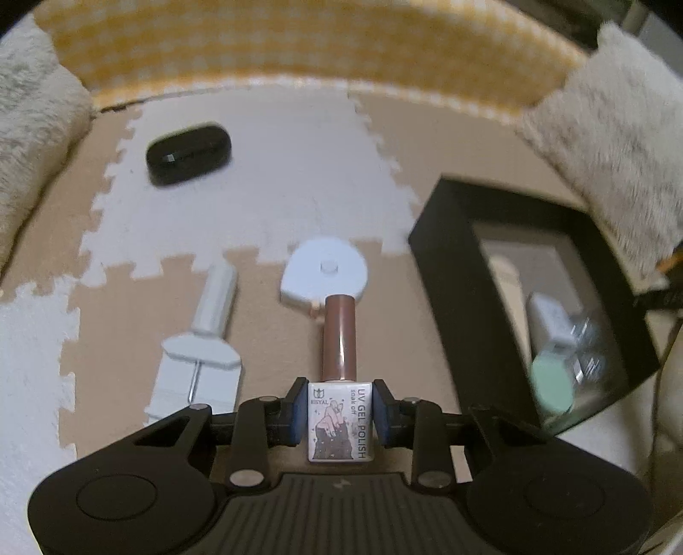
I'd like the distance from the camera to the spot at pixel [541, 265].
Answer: 27.7 cm
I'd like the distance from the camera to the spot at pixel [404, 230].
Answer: 25.8 cm
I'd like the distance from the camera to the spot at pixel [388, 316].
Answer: 21.6 cm
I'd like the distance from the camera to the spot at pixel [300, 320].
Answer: 20.1 cm
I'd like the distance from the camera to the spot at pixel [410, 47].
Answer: 31.3 cm
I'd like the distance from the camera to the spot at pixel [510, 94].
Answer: 39.9 cm
